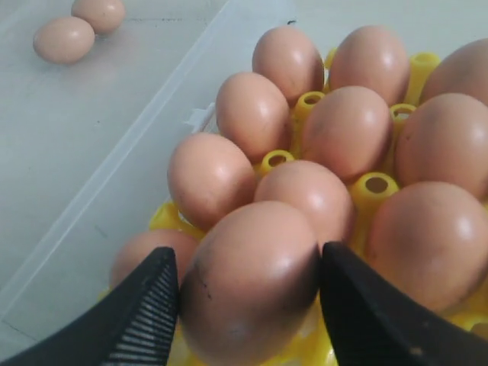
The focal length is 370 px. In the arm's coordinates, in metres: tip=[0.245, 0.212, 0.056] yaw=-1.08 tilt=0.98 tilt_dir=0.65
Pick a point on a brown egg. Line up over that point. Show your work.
Brown egg: pixel (244, 306)
Going straight down, the gripper lands at: (247, 273)
Gap right in the image ≈ 0.001 m
Gap up in the image ≈ -0.013 m
Image right, in the arm's axes = (cos(yaw), sin(yaw)) = (cos(-1.08), sin(-1.08)) = (0.471, -0.882)
Image up, in the arm's axes = (-sin(yaw), cos(yaw)) = (0.882, 0.471)
Move = gap right × image right + gap up × image up = 0.001 × (0.471, -0.882) + (-0.013) × (0.882, 0.471) = (-0.011, -0.007) m
Goal = tip + move = (0.245, 0.212) + (-0.011, -0.007) = (0.234, 0.205) m
Distance to move = √((-0.011)² + (-0.007)²) = 0.013 m
Lined up already (within 0.02 m)? 0.013 < 0.02, so yes
